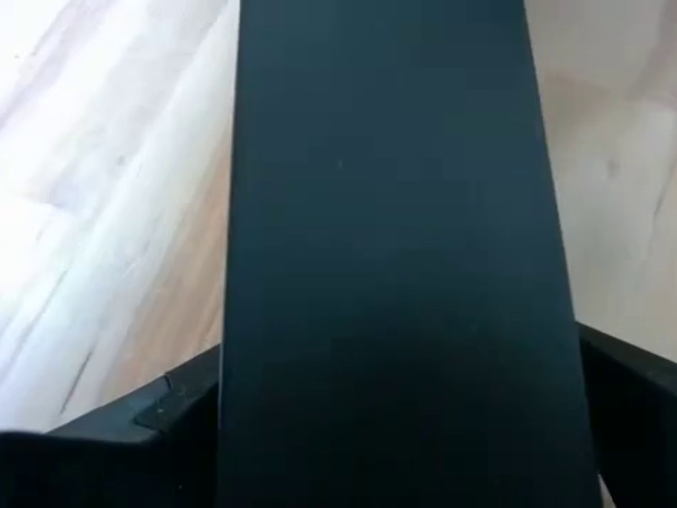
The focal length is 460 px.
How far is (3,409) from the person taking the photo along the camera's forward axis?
5.24 inches

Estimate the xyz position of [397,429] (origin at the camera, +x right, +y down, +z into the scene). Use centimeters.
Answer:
(0.9, 2.6, 6.6)

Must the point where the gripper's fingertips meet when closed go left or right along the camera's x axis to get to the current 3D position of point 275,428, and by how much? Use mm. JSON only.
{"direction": "left", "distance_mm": 29}

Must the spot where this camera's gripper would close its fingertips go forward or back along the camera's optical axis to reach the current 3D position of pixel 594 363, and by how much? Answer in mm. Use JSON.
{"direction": "back", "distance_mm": 24}

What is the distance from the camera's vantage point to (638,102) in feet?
0.435

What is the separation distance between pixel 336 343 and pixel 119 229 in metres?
0.097

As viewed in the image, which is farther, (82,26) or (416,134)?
(82,26)

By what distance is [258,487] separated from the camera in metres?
0.064

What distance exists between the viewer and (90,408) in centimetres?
13.0

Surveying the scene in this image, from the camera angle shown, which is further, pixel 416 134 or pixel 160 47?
pixel 160 47

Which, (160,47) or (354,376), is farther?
(160,47)

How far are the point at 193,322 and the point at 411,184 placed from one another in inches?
3.27

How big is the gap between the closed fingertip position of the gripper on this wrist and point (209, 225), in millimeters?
70

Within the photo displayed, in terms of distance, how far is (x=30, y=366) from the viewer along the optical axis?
0.441 feet

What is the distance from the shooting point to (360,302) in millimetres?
71

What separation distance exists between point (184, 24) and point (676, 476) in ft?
0.561

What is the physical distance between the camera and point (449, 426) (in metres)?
0.066

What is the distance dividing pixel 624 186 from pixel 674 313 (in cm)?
3.9

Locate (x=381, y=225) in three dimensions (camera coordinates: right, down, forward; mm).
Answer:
(7, -5, 74)

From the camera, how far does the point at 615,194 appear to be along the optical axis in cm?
12.6

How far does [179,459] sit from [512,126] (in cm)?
7.4

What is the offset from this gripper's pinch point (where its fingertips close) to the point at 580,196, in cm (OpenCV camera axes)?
(5.0, -3.7, 1.9)

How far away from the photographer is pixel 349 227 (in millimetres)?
74

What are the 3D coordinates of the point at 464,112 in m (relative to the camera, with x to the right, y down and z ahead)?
(0.022, -0.025, 0.079)

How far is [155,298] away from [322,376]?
83mm
